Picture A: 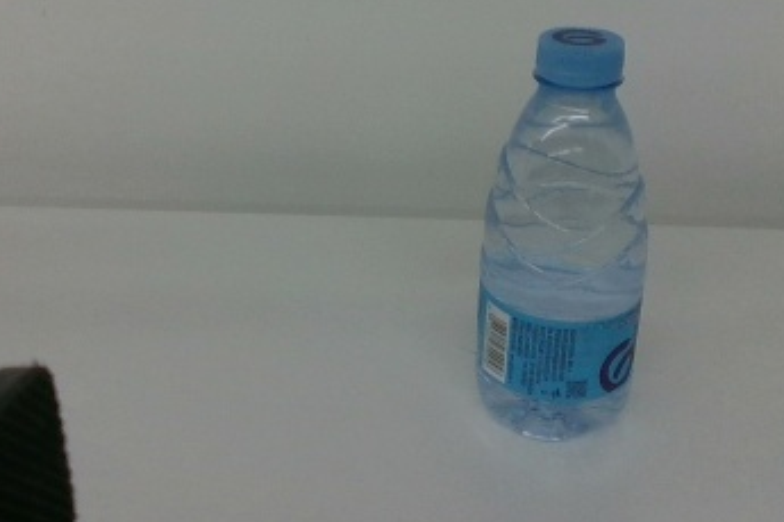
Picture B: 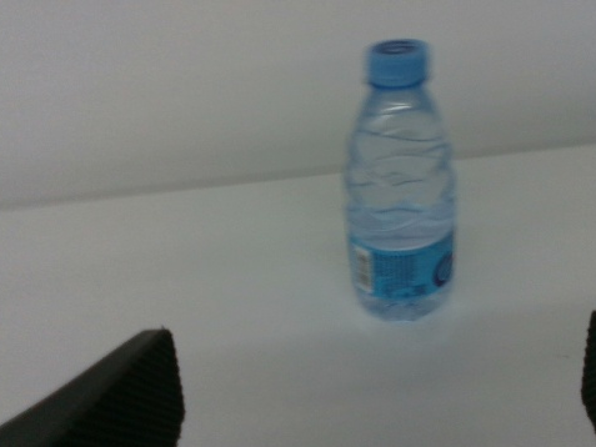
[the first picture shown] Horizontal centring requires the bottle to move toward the left.
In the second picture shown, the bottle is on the right.
